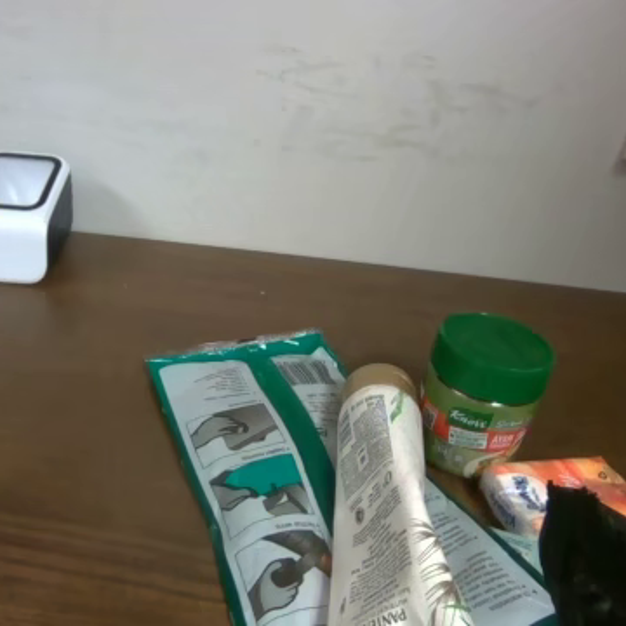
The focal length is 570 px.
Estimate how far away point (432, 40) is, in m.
0.514
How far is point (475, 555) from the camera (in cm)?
26.3
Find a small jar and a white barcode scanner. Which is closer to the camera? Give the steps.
Small jar: pixel (491, 366), depth ≈ 30.5 cm
White barcode scanner: pixel (7, 225), depth ≈ 49.1 cm
Compare the depths: 30.5 < 49.1
Closer: small jar
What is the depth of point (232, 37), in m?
0.527
